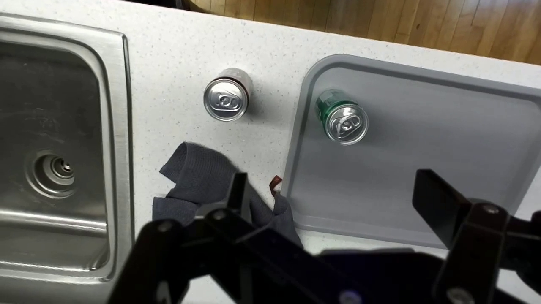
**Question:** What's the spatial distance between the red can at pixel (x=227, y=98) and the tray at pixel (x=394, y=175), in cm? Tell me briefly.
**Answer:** 32 centimeters or so.

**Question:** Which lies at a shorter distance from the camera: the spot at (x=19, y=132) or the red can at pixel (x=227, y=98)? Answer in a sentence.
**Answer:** It looks like the red can at pixel (x=227, y=98) is nearer.

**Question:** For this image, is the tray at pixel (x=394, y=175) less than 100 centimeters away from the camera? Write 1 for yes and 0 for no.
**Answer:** 1

